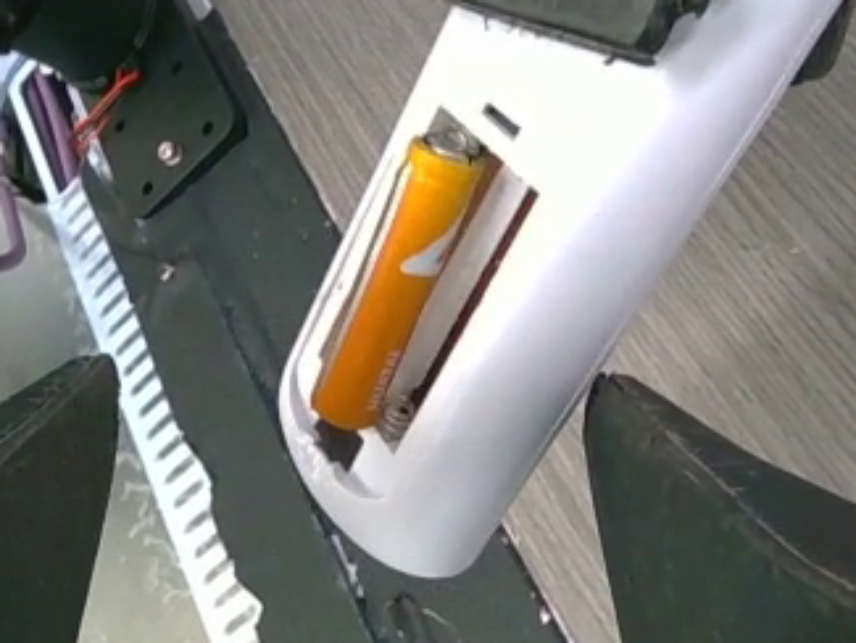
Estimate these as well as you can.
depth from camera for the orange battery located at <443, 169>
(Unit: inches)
The camera sees the orange battery located at <443, 169> at a depth of 5.2 inches.
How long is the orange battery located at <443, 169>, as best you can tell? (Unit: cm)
At full length, the orange battery located at <443, 169> measures close to 4.5 centimetres.
